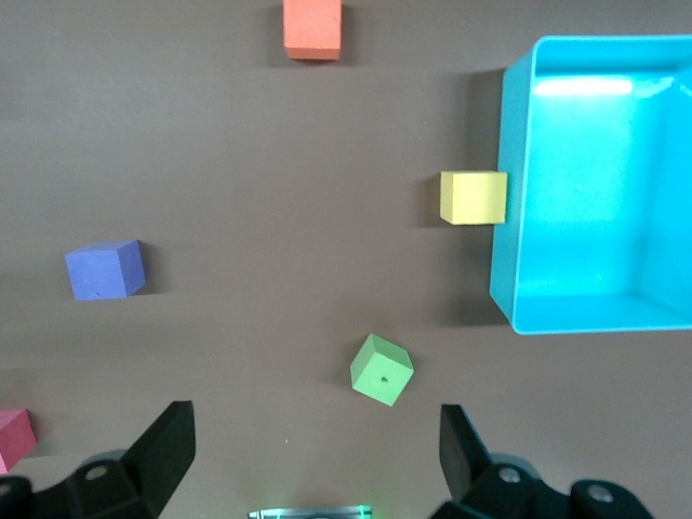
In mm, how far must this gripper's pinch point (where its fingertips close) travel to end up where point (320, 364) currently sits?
443

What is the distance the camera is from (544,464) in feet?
2.145

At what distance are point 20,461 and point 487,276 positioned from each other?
728 mm

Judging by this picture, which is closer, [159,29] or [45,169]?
[159,29]

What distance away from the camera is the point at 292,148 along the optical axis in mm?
523

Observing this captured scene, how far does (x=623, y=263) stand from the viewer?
1.877 feet

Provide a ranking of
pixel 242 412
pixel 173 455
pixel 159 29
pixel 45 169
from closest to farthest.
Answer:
1. pixel 173 455
2. pixel 159 29
3. pixel 45 169
4. pixel 242 412

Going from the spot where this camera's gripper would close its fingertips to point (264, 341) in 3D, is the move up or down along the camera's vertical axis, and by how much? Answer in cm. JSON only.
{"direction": "down", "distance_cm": 5.2}

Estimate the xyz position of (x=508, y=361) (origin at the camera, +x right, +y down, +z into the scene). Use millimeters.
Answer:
(233, 147, 608)

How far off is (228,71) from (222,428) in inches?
19.31

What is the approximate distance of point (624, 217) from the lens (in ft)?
1.827

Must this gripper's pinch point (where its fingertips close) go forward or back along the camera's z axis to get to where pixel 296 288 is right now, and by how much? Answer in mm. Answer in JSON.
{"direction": "forward", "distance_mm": 404}

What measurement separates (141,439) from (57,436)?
2.088 feet

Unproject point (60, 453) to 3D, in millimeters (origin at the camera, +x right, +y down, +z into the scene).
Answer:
(-426, 284, 611)

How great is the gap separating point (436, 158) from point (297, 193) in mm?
182

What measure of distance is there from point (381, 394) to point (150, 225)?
1.217 ft

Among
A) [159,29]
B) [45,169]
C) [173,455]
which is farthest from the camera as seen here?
[45,169]

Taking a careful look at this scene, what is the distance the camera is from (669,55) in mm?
463

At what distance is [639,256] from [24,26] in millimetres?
822

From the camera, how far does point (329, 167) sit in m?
0.531

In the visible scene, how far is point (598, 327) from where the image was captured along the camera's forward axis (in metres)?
0.490

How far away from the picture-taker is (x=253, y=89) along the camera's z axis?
1.654 feet

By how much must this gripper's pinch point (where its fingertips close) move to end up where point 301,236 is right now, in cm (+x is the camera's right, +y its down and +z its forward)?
(-5.2, -9.2, 38.7)

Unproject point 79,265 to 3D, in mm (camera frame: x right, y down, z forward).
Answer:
(-315, 5, 485)

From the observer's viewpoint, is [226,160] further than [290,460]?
No

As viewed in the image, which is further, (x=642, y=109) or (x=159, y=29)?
(x=642, y=109)

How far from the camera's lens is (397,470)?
64.5 cm
